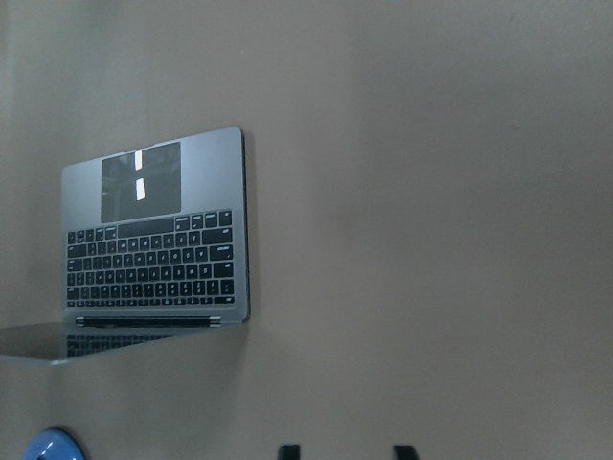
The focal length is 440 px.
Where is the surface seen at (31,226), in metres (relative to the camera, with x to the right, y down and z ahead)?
(-0.409, -0.003, 0.654)

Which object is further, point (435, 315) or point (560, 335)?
point (435, 315)

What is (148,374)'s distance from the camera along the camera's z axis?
524mm

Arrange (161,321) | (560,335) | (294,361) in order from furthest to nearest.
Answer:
(161,321)
(294,361)
(560,335)

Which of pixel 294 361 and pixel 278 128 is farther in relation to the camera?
pixel 278 128

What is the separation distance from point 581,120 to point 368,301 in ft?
0.743

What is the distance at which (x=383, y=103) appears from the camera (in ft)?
1.363

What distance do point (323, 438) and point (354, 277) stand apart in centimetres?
15.5

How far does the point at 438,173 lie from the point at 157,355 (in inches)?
14.77

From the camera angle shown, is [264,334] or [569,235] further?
[264,334]

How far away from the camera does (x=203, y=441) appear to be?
18.92 inches

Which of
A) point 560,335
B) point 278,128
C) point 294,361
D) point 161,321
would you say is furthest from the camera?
point 161,321

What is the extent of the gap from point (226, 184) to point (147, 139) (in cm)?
14.9

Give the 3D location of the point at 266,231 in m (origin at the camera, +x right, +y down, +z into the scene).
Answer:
(-0.043, 0.003, 0.464)

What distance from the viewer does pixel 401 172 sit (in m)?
0.402

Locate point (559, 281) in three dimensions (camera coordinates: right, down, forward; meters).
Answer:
(0.193, 0.040, 0.338)

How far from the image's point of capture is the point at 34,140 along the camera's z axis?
0.667m

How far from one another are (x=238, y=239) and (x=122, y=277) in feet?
0.583

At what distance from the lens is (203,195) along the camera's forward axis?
49.5 centimetres

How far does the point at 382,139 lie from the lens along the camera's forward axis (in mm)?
412

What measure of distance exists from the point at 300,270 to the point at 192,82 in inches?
10.48

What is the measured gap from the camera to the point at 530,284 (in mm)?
347

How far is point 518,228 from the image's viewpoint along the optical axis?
0.354m
